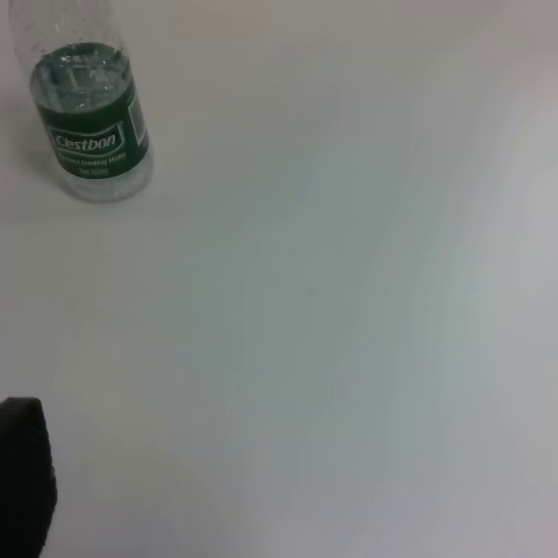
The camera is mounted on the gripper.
How far to go forward till I'm level with the bottle? Round it. Reply in plain English.
Measured along the approach axis, the fingertips are short of the bottle by 29 cm.
Sideways move to line up with the bottle, please. Round it. Reply in plain English.
Measured left/right from the fingertips, the bottle sits 12 cm left.
